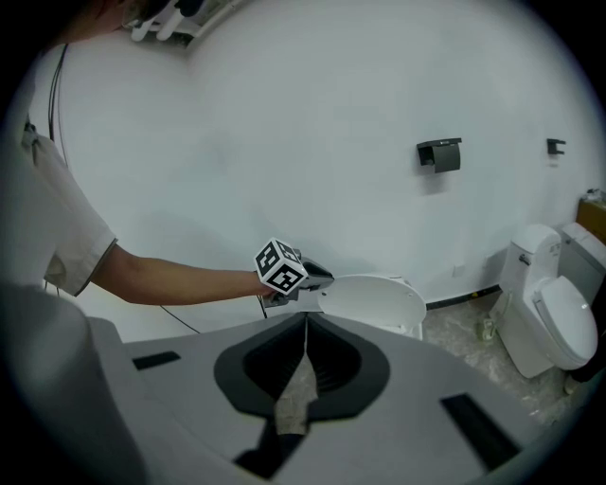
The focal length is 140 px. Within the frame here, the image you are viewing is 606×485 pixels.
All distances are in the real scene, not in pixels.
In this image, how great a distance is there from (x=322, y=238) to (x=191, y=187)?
0.844 m

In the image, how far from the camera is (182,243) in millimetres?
881

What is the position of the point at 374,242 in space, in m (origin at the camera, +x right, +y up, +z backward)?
(0.377, 0.007, -0.740)

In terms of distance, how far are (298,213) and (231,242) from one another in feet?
1.457

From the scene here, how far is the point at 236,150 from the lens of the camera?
70.2cm

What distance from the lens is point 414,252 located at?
2.262ft

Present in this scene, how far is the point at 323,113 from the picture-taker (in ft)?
1.687

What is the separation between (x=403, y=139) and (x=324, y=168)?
390 mm

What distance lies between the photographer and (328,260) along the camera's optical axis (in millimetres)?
886

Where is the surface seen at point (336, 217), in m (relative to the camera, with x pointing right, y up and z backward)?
(0.165, 0.137, -0.742)

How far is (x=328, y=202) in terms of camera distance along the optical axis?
71.7 cm

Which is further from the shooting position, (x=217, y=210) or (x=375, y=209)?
(x=217, y=210)

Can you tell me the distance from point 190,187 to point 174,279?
30.29 inches

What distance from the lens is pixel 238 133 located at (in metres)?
0.649

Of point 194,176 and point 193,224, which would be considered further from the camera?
point 193,224

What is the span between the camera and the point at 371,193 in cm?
63.3

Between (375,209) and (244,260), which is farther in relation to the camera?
(244,260)

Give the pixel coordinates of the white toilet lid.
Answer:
(370, 301)
